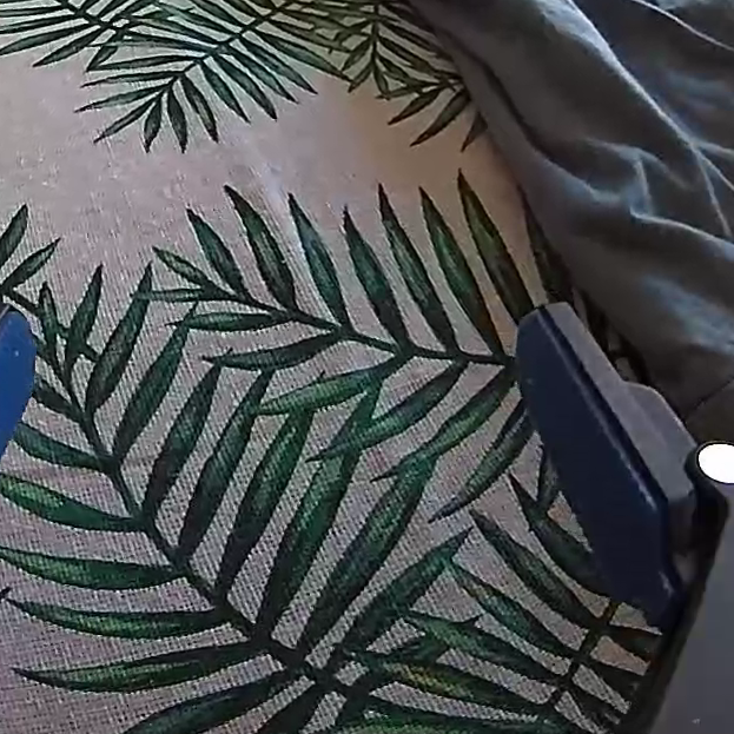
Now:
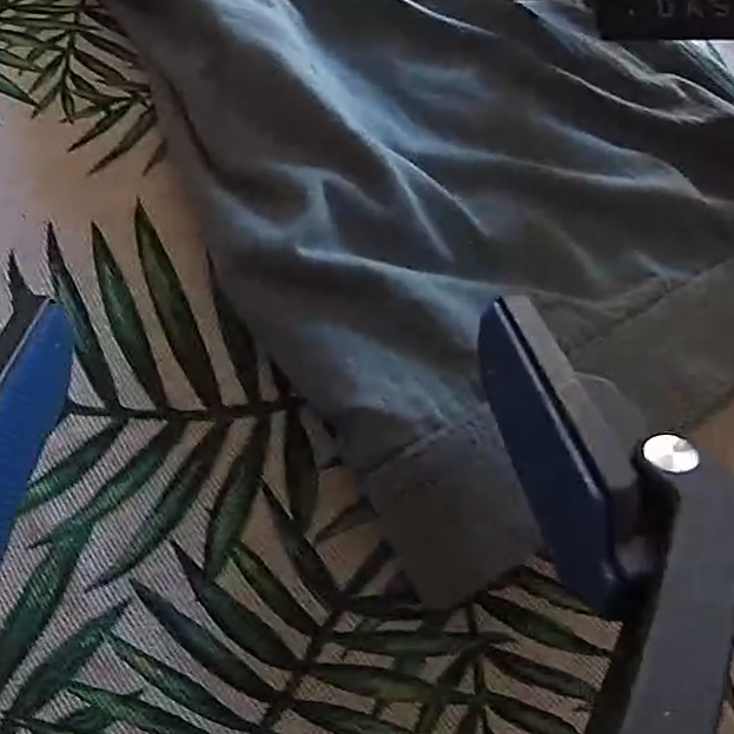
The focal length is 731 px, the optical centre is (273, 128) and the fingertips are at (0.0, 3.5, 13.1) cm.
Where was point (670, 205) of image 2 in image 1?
out of view
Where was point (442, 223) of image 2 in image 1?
[725, 206]
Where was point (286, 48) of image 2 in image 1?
[598, 44]
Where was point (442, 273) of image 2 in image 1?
out of view
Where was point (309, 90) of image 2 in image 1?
[622, 79]
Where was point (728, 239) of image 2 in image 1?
out of view
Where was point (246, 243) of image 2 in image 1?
[581, 206]
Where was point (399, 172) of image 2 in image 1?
[697, 157]
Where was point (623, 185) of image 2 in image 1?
out of view
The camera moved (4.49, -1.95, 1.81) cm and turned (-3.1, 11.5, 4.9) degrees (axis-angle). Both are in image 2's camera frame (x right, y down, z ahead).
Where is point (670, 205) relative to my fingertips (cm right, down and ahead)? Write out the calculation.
Match in image 1: out of view, so can't triangulate
Depth by eye ≈ 17.7 cm
Right of the camera ≈ 10.8 cm
Down from the camera ≈ 2.1 cm
From the fingertips = (right, down, depth) − fingertips = (10.8, 2.1, 17.7) − (0.0, 3.5, 13.1) = (10.8, -1.4, 4.6) cm
If I closed now, would that point be between the fingertips? no
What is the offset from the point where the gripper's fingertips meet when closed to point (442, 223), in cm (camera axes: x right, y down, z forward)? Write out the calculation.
Match in image 1: (725, 206)
Lens distortion: too large to triangulate
Depth by eye ≈ 16.6 cm
Right of the camera = (x − centre x) × depth / focal length = (442 − 273) × 16.6 / 731 = 3.8 cm
Down from the camera = (y − centre y) × depth / focal length = (223 − 128) × 16.6 / 731 = 2.2 cm
From the fingertips = (right, down, depth) − fingertips = (3.8, 2.2, 16.6) − (0.0, 3.5, 13.1) = (3.8, -1.3, 3.5) cm
If I closed now, would that point be between the fingertips? no
